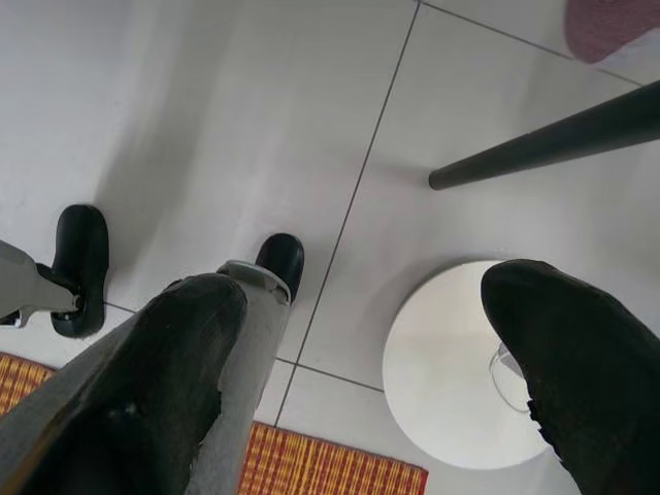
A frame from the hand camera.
<question>depth of the point at (x=213, y=69)
In meters, please. Just the number.</question>
<answer>0.603</answer>
<question>What is the distance between the camera and the point at (x=570, y=371) in meters? Just the number.</question>
<answer>0.071</answer>
<question>How far from the camera would you say the point at (x=281, y=63) is in meters? Just the number.</question>
<answer>0.606</answer>
<question>camera to the point at (x=510, y=249) distance pls
In meters, please. Just the number.</question>
<answer>0.626</answer>
<question>The point at (x=135, y=184) — depth in meters? Just the number.</question>
<answer>0.606</answer>
<question>Tell me if the point at (x=204, y=223) is beyond 1 metre from the camera. (Y/N)</question>
<answer>N</answer>
<question>What's the range from the camera to the point at (x=150, y=261) in meters? Just the number.</question>
<answer>0.611</answer>
